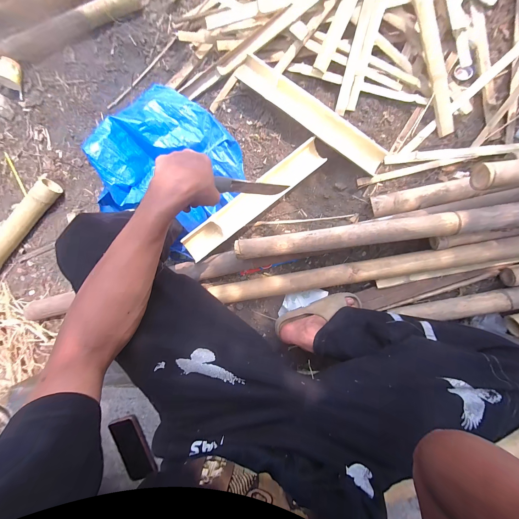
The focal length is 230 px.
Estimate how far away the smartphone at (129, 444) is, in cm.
55.4
